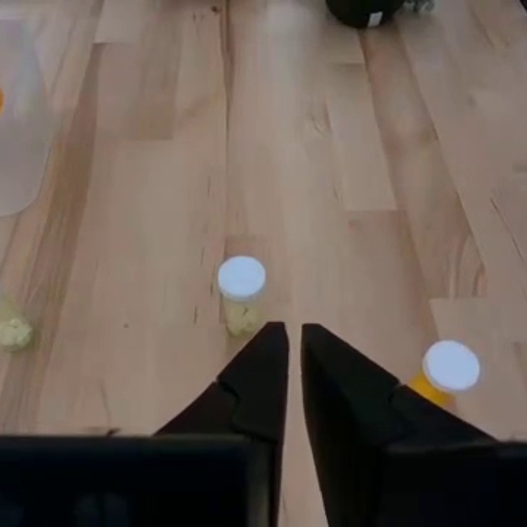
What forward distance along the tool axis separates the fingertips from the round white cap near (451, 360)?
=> 11 cm.
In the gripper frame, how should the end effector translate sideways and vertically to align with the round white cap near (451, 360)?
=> 9 cm to the right; 7 cm down.
